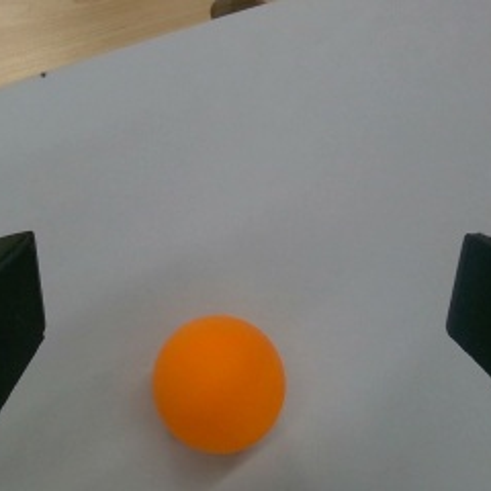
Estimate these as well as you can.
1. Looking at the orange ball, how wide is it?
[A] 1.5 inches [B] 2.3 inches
[A] 1.5 inches
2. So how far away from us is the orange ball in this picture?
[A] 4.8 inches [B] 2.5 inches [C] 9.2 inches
[A] 4.8 inches
